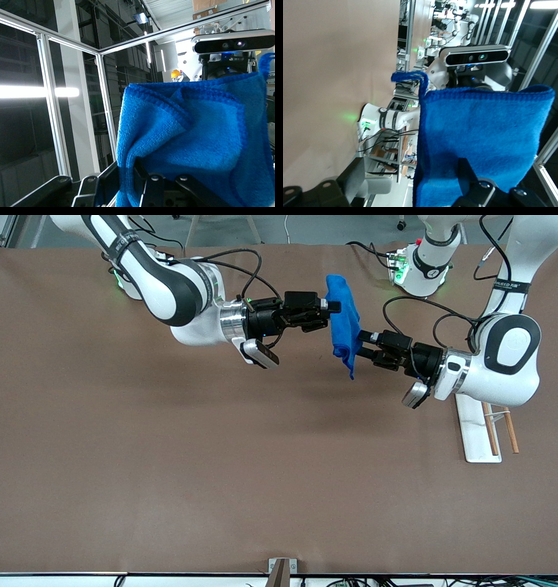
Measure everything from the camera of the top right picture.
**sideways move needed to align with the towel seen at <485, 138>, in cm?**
right: 6.6 centimeters

